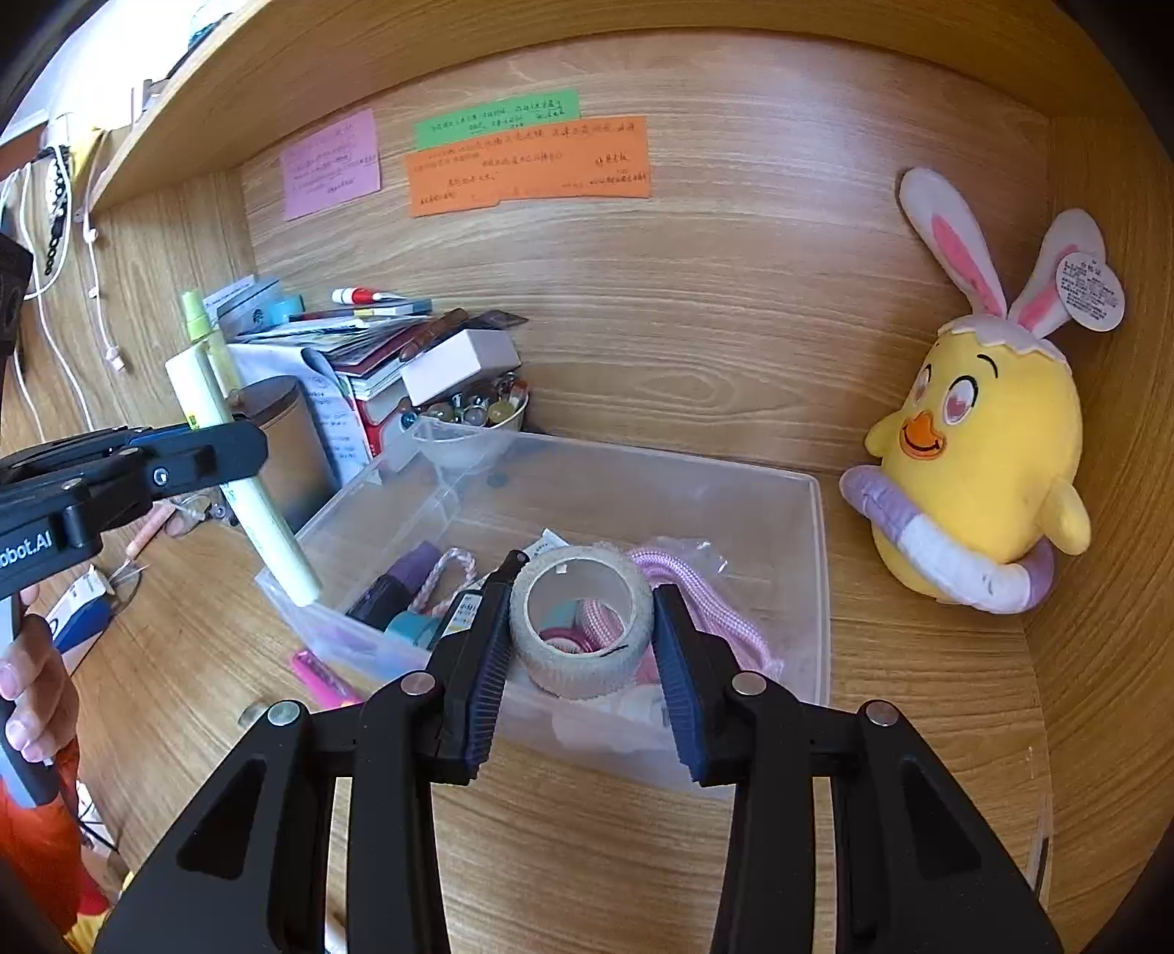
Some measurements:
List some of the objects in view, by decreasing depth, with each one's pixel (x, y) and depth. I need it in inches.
- clear plastic bin: [489, 494], 12.7 in
- white small box: [469, 355], 12.5 in
- pink paper note: [337, 164], 12.2 in
- pink braided rope: [466, 559], 11.2 in
- orange paper note: [600, 156], 10.4 in
- green paper note: [519, 111], 9.9 in
- pink braided rope: [709, 612], 8.7 in
- bright pink pen: [329, 690], 8.3 in

